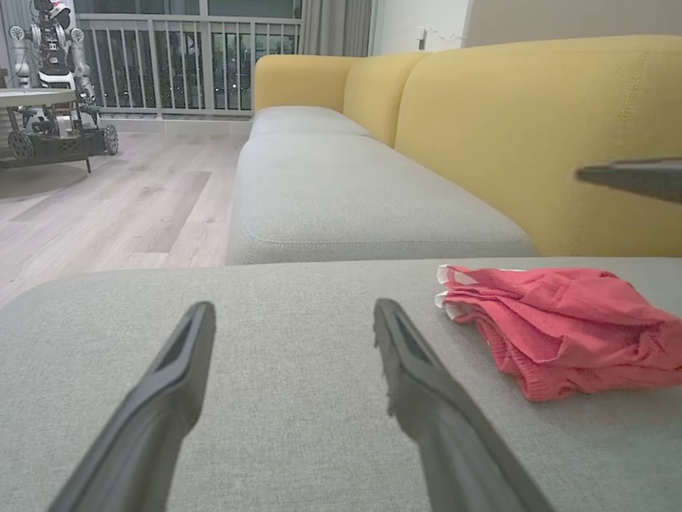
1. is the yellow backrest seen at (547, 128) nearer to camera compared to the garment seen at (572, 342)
no
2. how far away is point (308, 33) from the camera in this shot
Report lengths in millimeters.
Approximately 3556 mm.
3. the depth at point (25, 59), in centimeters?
Its depth is about 229.5 cm.
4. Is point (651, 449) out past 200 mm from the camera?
yes
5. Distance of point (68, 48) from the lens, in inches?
Close to 95.6 in.
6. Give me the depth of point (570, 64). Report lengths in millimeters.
813 mm from the camera.
